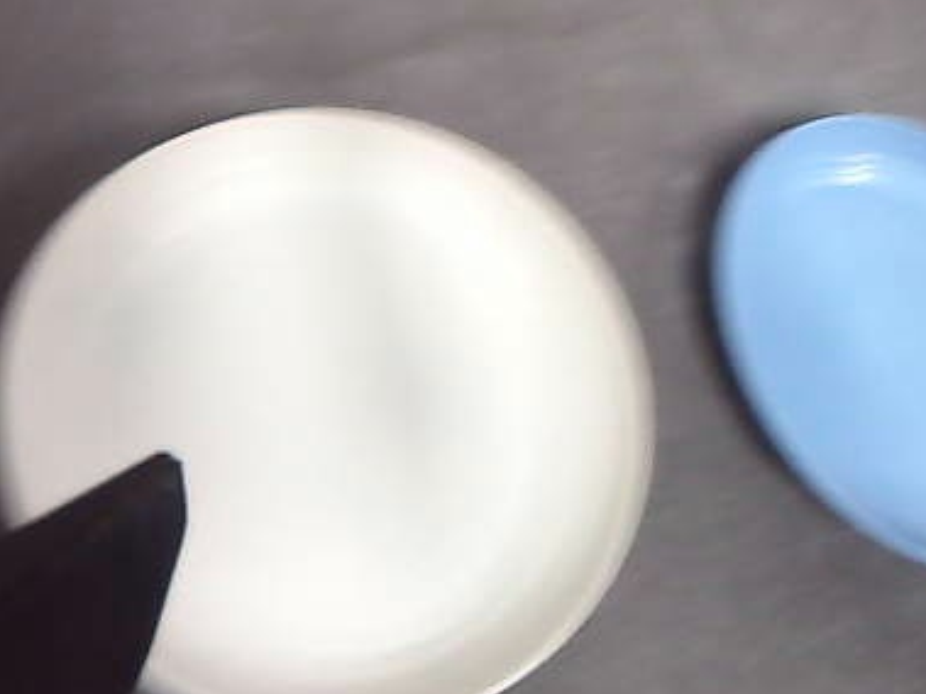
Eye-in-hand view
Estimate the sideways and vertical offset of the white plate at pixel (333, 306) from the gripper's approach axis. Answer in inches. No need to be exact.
The in-plane displacement from the gripper axis to the white plate at pixel (333, 306) amounts to 4 inches left and 4 inches down.

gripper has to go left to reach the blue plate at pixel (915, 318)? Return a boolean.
false

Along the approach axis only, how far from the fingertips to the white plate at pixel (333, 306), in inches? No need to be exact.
For the fingertips to be even with the white plate at pixel (333, 306), the arm must advance 10 inches.

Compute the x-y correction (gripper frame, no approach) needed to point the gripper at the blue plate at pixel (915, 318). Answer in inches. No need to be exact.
The alignment correction needed for the blue plate at pixel (915, 318) in the gripper's own frame is 5 inches right and 6 inches down.

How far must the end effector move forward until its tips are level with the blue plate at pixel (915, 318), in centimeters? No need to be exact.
The fingertips would draw level with the blue plate at pixel (915, 318) after a forward move of 34 centimeters.

